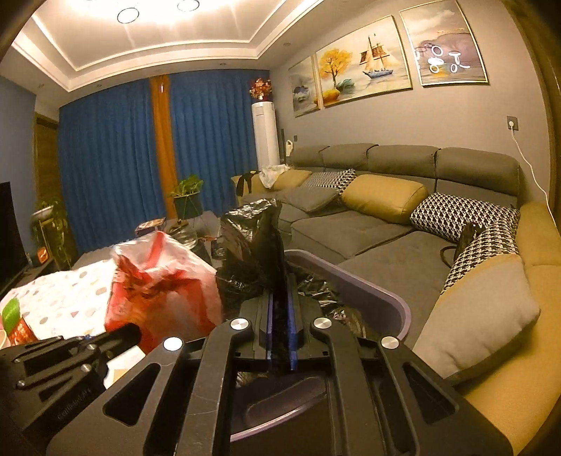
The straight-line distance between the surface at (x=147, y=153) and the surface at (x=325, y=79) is 2.59 m.
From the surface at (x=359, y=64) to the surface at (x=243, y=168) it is 2.32 m.
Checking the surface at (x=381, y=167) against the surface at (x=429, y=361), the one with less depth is the surface at (x=429, y=361).
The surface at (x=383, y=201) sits 1.32 m from the camera.
